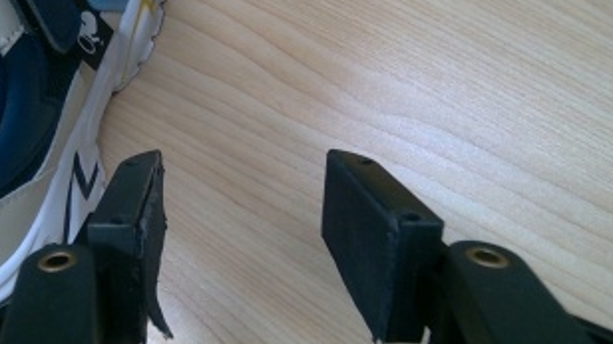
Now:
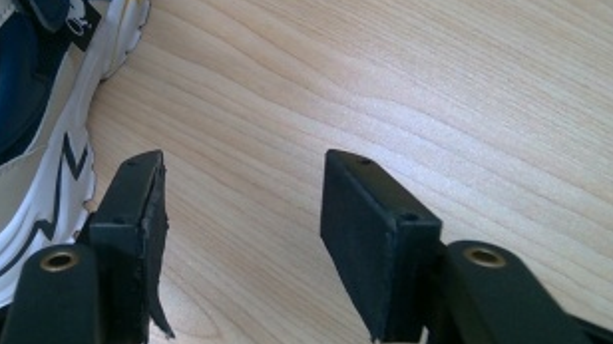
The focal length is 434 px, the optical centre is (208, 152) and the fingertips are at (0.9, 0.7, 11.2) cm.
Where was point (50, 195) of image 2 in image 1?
[60, 218]
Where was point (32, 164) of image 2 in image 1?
[42, 188]
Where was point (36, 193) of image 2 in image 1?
[46, 218]
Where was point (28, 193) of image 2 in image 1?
[37, 218]
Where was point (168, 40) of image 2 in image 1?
[182, 52]
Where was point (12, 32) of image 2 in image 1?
[21, 55]
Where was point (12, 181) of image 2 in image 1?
[21, 208]
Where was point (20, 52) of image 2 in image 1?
[29, 76]
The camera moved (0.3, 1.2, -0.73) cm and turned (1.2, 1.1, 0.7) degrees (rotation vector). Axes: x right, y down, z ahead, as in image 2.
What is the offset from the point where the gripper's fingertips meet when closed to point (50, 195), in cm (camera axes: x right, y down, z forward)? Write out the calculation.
Same point in image 1: (60, 218)
Lens distortion: small
Corrected for the turn = (60, 218) rotated by (-1.2, -1.1, -0.7) degrees = (51, 230)
Shift in y = 230 − 195 = 35 px
Pixels from centre = 230 − 152 = 78 px
Depth = (focal length × move down − pixels from centre × move ahead) / shift = (434 × 1.2 − 78 × (-0.73)) / 35 = (520.8 − (-56.94)) / 35 = 577.74 / 35 = 16.5 cm
Right of the camera = (x − centre x) × depth / focal length = (50 − 208) × 16.5 / 434 = -6.0 cm
Down from the camera = (y − centre y) × depth / focal length = (195 − 152) × 16.5 / 434 = 1.6 cm
Offset = (right, down, depth) − fingertips = (-6.0, 1.6, 16.5) − (0.9, 0.7, 11.2) = (-6.9, 0.9, 5.3) cm
Between the fingers? no
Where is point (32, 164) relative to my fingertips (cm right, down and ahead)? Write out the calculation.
Same point in image 1: (42, 188)
Lens distortion: small
Corrected for the turn = (42, 188) rotated by (-1.2, -1.1, -0.7) degrees = (33, 200)
Shift in y = 200 − 164 = 36 px
Pixels from centre = 200 − 152 = 48 px
Depth = (focal length × move down − pixels from centre × move ahead) / shift = (434 × 1.2 − 48 × (-0.73)) / 36 = (520.8 − (-35.04)) / 36 = 555.84 / 36 = 15.4 cm
Right of the camera = (x − centre x) × depth / focal length = (32 − 208) × 15.4 / 434 = -6.2 cm
Down from the camera = (y − centre y) × depth / focal length = (164 − 152) × 15.4 / 434 = 0.4 cm
Offset = (right, down, depth) − fingertips = (-6.2, 0.4, 15.4) − (0.9, 0.7, 11.2) = (-7.1, -0.3, 4.2) cm
Between the fingers? no
